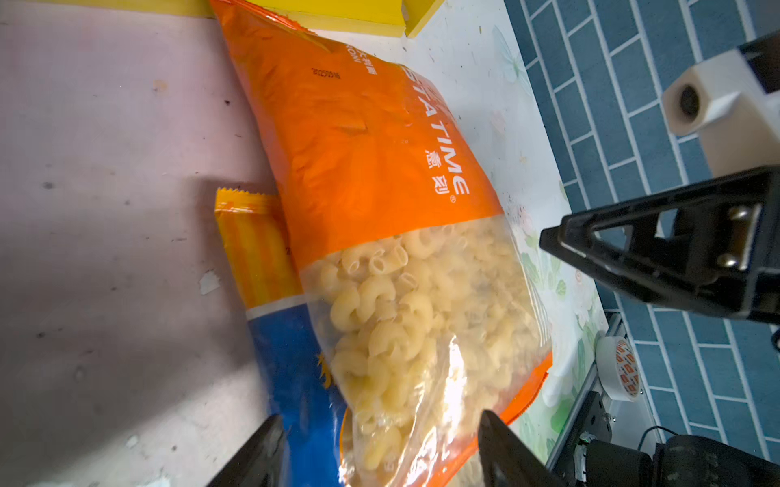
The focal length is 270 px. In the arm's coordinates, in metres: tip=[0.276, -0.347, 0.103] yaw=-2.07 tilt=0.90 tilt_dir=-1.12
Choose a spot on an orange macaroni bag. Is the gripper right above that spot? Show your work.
Orange macaroni bag: pixel (402, 244)
Going straight down, the gripper lands at: (319, 400)
Gap right in the image ~ 0.032 m
Gap up in the image ~ 0.071 m
Image right, in the arm's axes = (cos(yaw), sin(yaw)) = (cos(-2.07), sin(-2.07)) = (-0.479, -0.878)
Image up, in the arm's axes = (-sin(yaw), cos(yaw)) = (0.878, -0.479)
Move = gap right * image right + gap up * image up = 0.032 * (-0.479, -0.878) + 0.071 * (0.878, -0.479) = (0.047, -0.062) m
Target = tip + move = (0.276, -0.347) + (0.047, -0.062) = (0.323, -0.409) m
Distance to move = sqrt(0.047**2 + (-0.062)**2) = 0.078 m
Lined up (within 0.02 m)? 0.078 >= 0.02, so no
